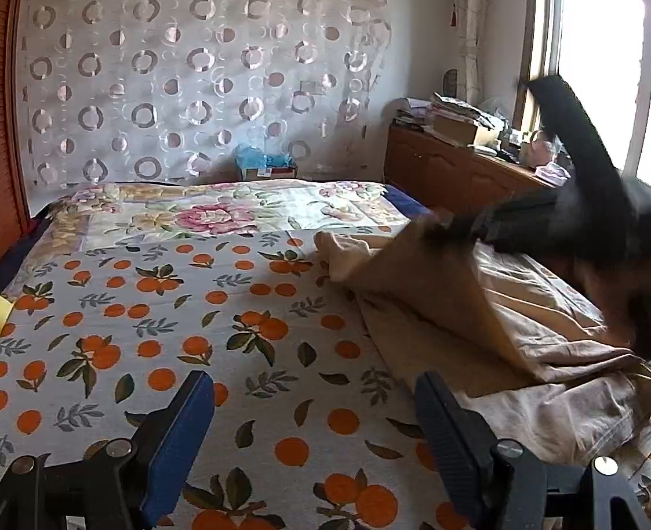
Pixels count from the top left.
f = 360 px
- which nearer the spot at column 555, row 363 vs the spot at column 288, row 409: the spot at column 288, row 409
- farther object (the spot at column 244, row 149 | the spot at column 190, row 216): the spot at column 244, row 149
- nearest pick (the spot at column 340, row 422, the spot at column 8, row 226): the spot at column 340, row 422
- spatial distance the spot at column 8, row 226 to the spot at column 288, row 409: 1123 mm
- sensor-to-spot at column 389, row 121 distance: 2213 mm
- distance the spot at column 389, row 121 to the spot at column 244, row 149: 955 mm
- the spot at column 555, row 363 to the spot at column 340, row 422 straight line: 191 mm
